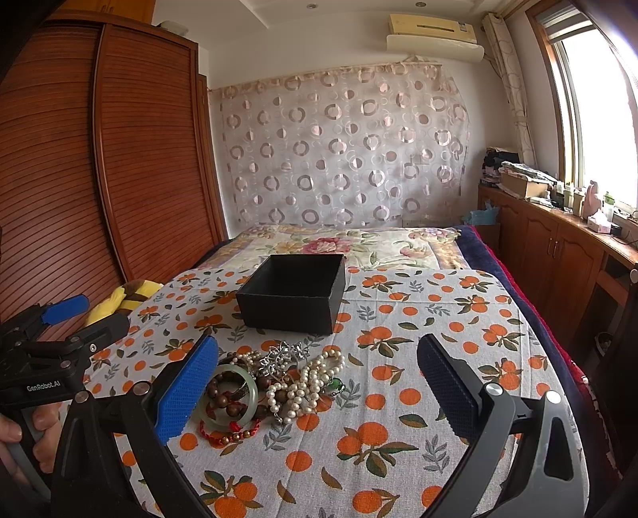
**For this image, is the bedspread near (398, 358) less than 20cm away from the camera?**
no

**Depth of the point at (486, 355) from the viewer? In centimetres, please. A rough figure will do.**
22

